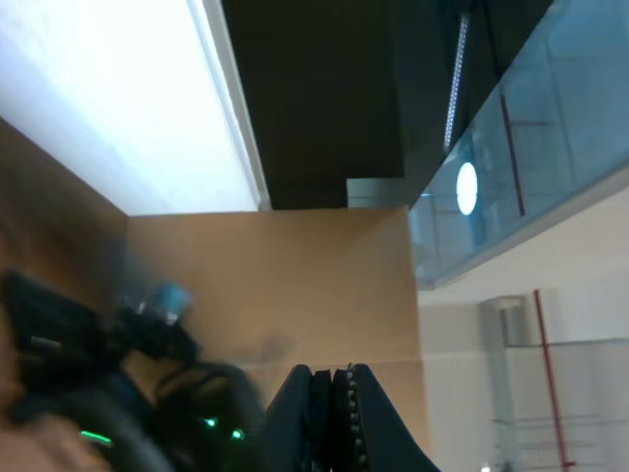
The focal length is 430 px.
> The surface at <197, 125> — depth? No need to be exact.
0.75 m.
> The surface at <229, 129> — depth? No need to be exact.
0.78 m.
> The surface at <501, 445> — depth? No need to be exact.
3.09 m.
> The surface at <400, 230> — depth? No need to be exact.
1.15 m.
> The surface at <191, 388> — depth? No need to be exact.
0.34 m.
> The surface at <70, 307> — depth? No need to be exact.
0.33 m.
